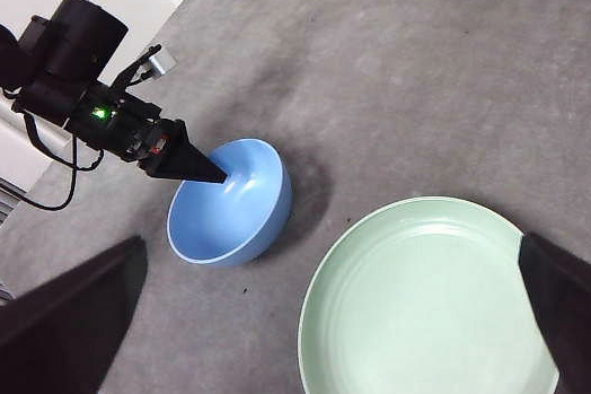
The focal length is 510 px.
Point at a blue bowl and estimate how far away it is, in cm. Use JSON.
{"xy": [222, 225], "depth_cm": 53.5}
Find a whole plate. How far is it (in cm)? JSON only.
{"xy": [417, 311], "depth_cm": 40.0}
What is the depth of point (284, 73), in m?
0.663
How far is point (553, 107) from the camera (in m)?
0.453
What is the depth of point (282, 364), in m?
0.429
